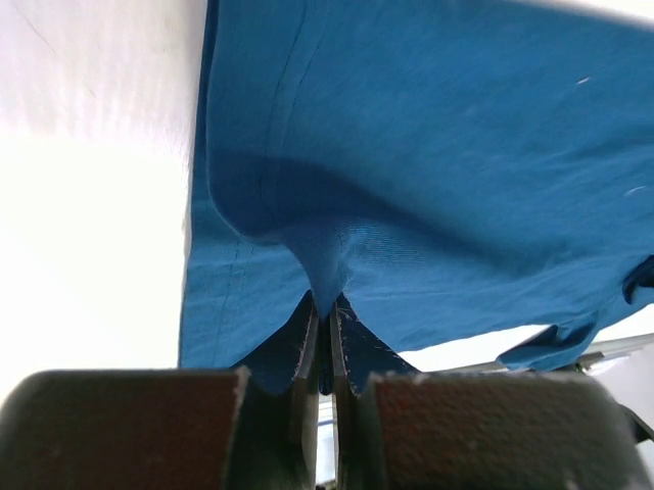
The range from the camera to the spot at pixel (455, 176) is 17.5 centimetres.
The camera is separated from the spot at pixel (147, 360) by 22.4 centimetres.
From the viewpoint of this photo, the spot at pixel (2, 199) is 11.9 centimetres away.
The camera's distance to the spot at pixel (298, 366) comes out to 7.8 centimetres.
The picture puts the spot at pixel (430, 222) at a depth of 19.8 centimetres.
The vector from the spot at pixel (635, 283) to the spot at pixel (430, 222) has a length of 29.8 centimetres.
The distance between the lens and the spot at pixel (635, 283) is 37.3 centimetres.
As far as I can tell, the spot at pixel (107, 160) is 11.9 centimetres from the camera.
